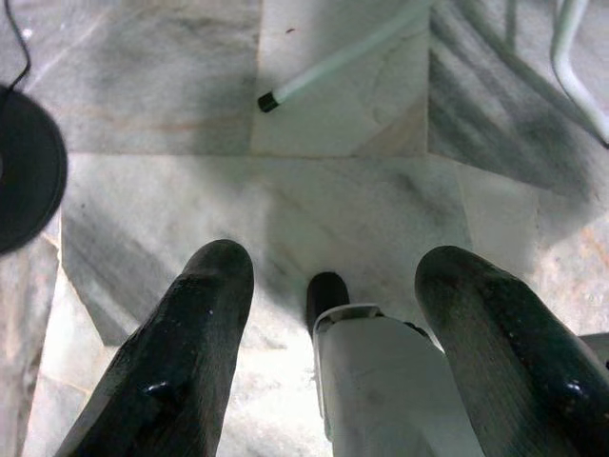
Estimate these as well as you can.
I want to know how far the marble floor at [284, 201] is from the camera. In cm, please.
It's 64.9 centimetres away.
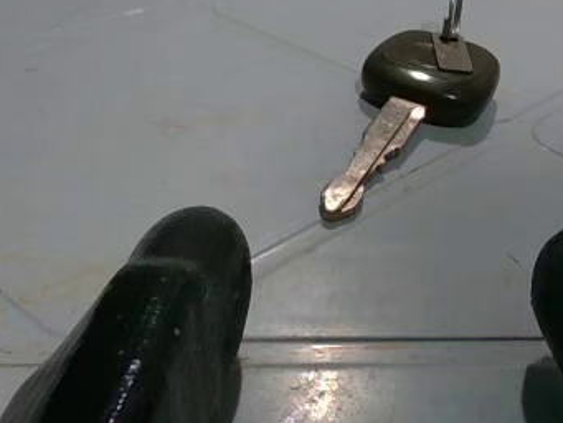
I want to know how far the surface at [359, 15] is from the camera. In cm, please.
It's 24.1 centimetres away.
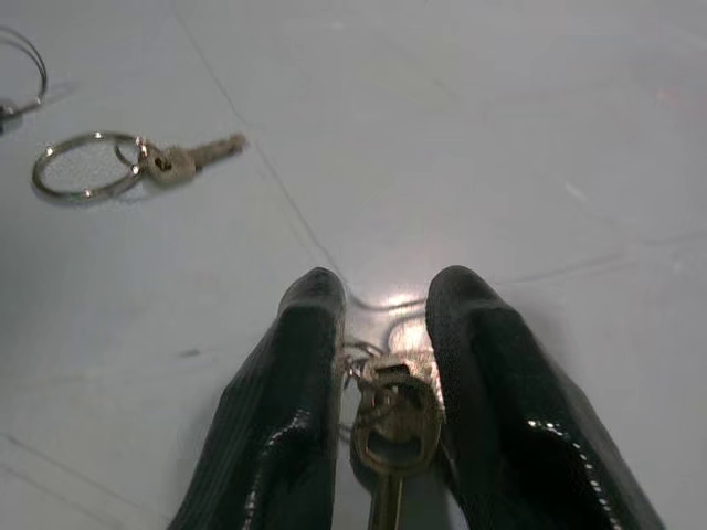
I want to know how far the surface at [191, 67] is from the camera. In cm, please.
It's 23.6 centimetres away.
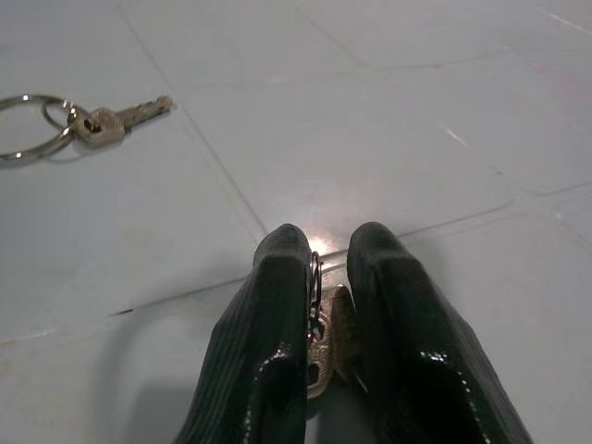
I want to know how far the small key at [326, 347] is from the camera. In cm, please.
It's 9.7 centimetres away.
